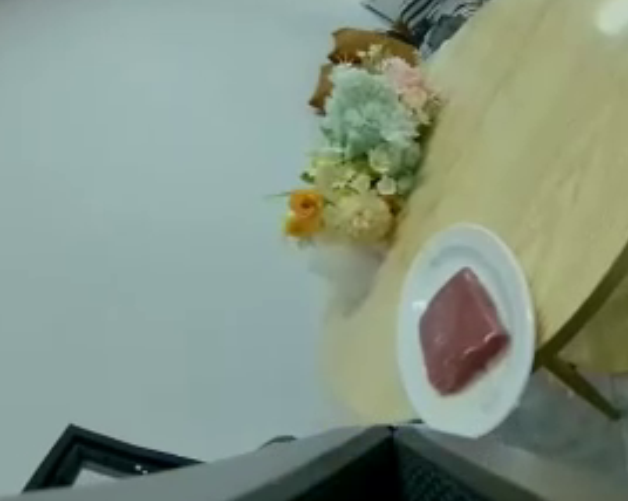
Query: Distance from camera to the spot at pixel (111, 408) minus distance to the spot at pixel (547, 289): what is it? Use a full sentence.
Result: Measured from the camera, the spot at pixel (111, 408) sits behind the spot at pixel (547, 289) by 61.9 centimeters.
Query: what depth is the spot at pixel (619, 225) at
Use a full sentence.
Result: Relative to the camera, the spot at pixel (619, 225) sits at a depth of 13.4 centimeters.
Query: Estimate the distance between the camera and the spot at pixel (535, 151). Use a full sentence.
Result: The spot at pixel (535, 151) is at a depth of 22.1 centimeters.
Query: Kindly provide the distance between the spot at pixel (547, 289) and the spot at pixel (205, 401). Use a full sentence.
Result: The direct distance between the spot at pixel (547, 289) and the spot at pixel (205, 401) works out to 89.4 centimeters.
Query: Camera distance of the spot at pixel (369, 24)? Use a full sentence.
Result: Along the camera's viewing axis, the spot at pixel (369, 24) is 237.1 centimeters out.
Query: Tell me if the spot at pixel (167, 342) is nearer to the camera than 60 centimeters.
Result: no
Query: Estimate the camera's range to the spot at pixel (205, 401). Use a full sentence.
Result: The estimated depth of the spot at pixel (205, 401) from the camera is 87.4 centimeters.
